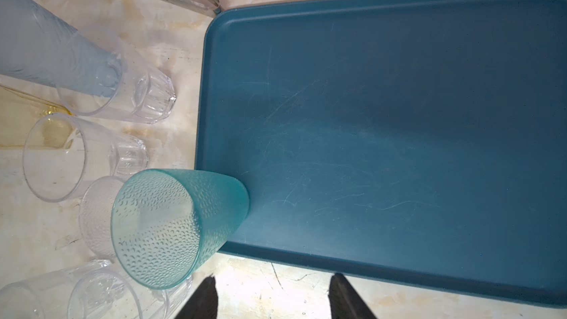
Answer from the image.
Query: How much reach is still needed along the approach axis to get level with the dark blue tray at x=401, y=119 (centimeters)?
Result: 16.6 cm
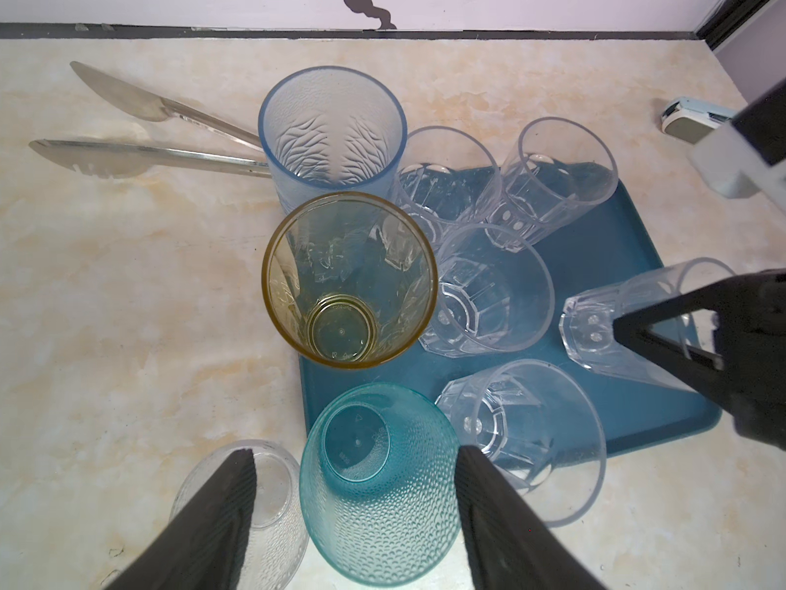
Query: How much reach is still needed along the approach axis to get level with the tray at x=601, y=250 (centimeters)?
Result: 26.5 cm
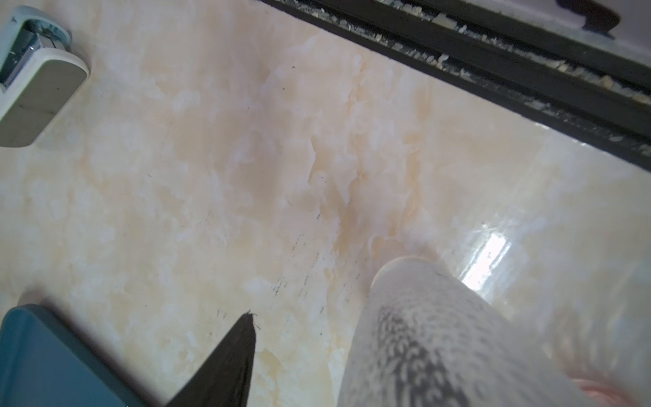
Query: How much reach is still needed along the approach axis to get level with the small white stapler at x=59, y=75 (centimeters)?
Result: 13.6 cm
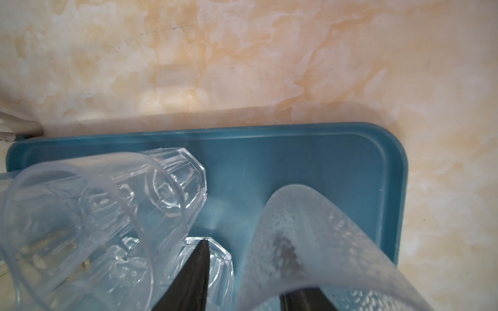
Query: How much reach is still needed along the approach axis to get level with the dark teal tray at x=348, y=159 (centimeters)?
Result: 5.6 cm
